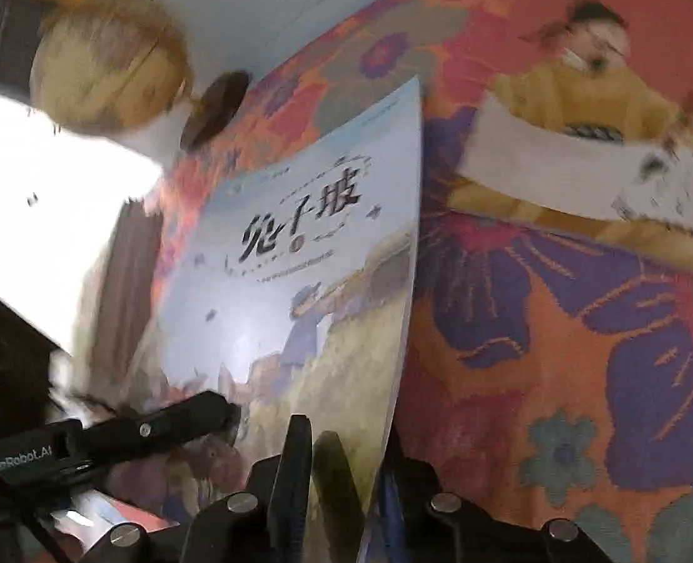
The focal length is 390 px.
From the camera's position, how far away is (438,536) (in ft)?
0.221

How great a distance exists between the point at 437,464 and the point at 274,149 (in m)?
0.238

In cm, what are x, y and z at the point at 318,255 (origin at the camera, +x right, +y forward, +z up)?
(-1.3, 17.6, 1.2)

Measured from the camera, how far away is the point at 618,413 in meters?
0.085

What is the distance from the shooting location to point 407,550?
0.064 m

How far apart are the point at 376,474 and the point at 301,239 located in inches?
4.85

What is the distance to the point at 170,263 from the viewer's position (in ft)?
1.146

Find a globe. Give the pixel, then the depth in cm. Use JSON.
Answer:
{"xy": [112, 69], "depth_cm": 28.1}

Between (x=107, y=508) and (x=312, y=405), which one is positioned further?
(x=107, y=508)

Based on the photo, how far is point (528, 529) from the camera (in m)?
0.064

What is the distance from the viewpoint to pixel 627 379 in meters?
0.087

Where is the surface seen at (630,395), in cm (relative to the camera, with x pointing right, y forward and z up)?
(8.2, 8.4, -2.9)

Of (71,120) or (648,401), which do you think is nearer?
(648,401)

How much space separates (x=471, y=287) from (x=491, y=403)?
42mm

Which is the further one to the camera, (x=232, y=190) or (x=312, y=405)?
(x=232, y=190)

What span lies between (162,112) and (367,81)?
0.292 meters

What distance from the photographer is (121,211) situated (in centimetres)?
39.2

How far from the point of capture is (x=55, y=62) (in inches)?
9.99
